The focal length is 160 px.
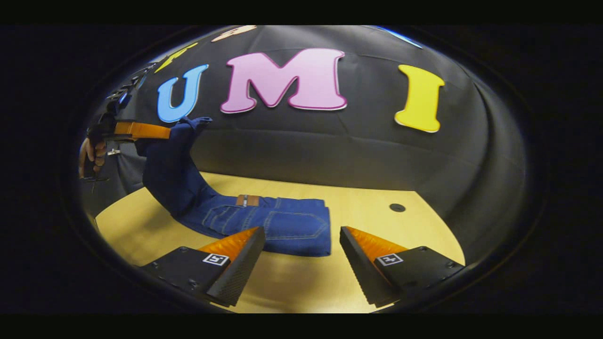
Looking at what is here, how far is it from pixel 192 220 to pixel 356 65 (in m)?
0.66

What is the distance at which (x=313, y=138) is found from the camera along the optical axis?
437 mm

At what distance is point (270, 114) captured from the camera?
16.06 inches

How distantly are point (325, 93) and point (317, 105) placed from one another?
1.81 inches

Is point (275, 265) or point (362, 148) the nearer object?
point (275, 265)

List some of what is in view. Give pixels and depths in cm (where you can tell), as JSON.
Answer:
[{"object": "table", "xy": [367, 200], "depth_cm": 44.3}, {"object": "jeans", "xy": [264, 223]}]

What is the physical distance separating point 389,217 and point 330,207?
17.5cm

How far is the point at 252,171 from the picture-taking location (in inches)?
21.46

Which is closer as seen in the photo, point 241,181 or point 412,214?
point 412,214

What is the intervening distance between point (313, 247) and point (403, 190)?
17.71 inches

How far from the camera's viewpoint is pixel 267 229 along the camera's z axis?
0.945ft

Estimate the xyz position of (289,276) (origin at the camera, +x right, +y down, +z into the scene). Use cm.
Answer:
(-2.2, 19.7, 19.5)

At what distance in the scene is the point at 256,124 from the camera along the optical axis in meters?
0.43

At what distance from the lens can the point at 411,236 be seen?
268mm

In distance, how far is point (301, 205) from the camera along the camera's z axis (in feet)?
1.34

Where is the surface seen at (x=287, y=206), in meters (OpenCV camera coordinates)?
(-0.041, 0.104, 0.405)

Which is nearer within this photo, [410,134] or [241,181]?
[410,134]

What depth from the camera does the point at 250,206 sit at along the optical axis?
38.5 cm
